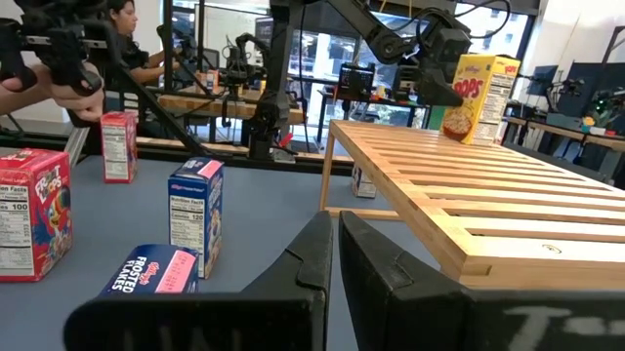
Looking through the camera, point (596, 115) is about 273.3 cm away.
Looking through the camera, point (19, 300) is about 29.8 cm away.
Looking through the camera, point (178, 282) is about 17.5 cm away.
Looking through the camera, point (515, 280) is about 15.2 cm away.
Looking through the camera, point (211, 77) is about 212.3 cm away.
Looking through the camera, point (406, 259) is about 7.0 cm away.
